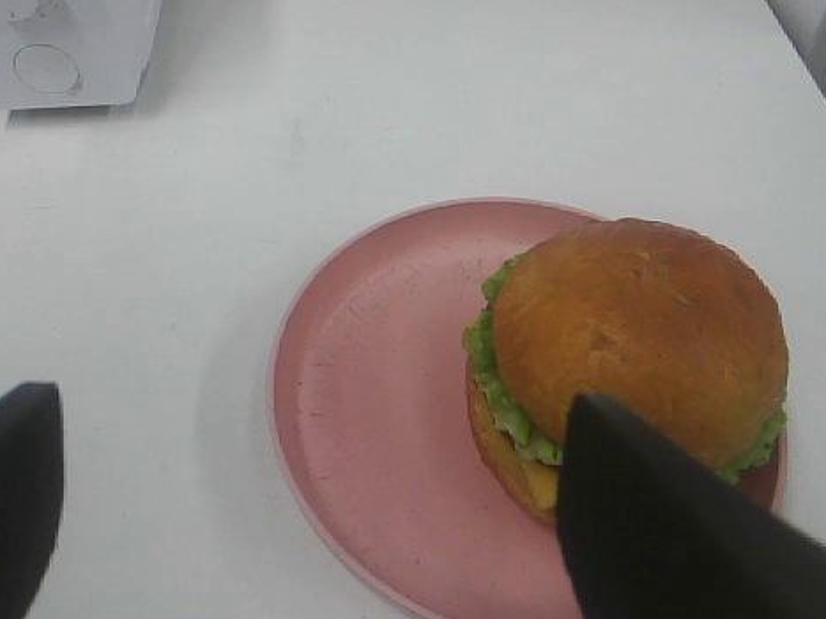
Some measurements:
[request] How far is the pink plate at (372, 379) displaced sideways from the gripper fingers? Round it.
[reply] Right: 3 centimetres
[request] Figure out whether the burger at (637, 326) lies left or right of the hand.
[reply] Right
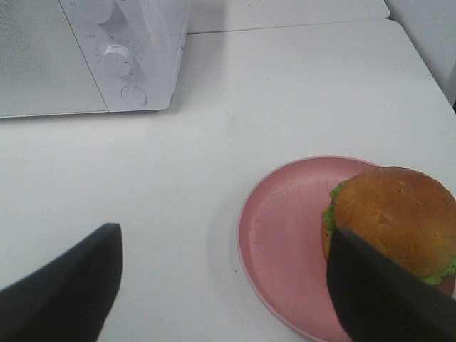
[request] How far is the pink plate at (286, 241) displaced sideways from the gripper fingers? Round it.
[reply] Right: 7 centimetres
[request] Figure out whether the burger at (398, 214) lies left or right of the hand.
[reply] Right
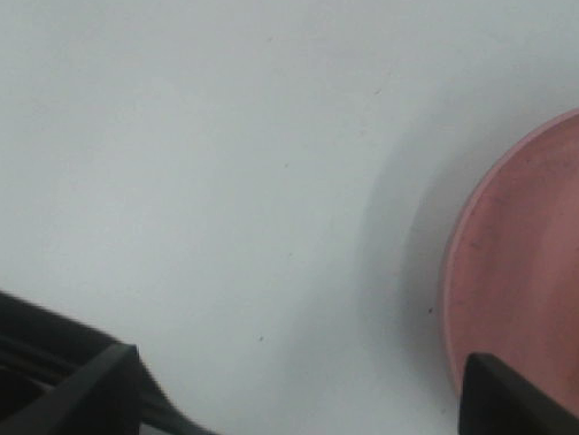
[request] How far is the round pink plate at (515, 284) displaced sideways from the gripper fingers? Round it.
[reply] Right: 10 centimetres
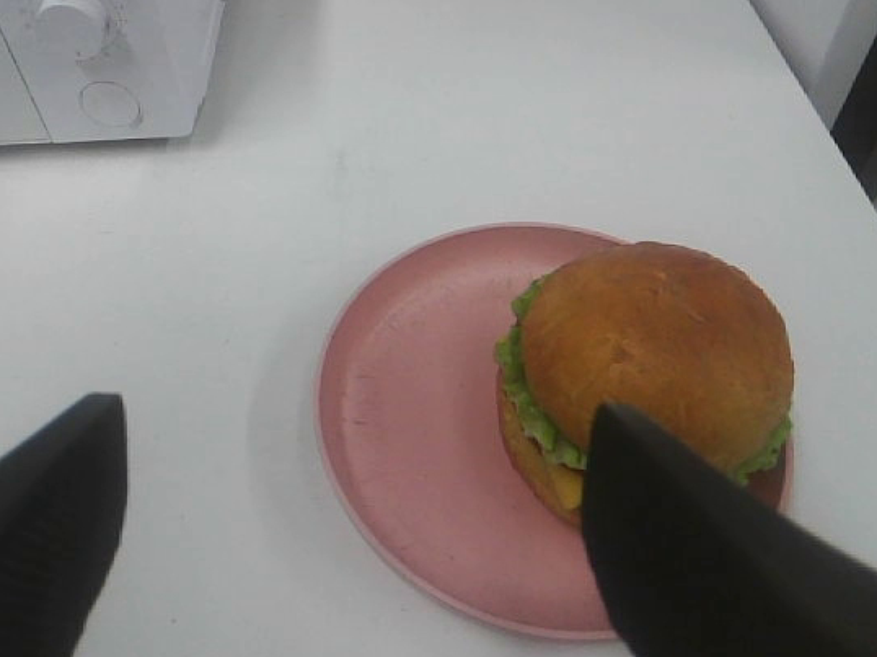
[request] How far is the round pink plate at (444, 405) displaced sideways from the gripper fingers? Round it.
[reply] Right: 4 centimetres
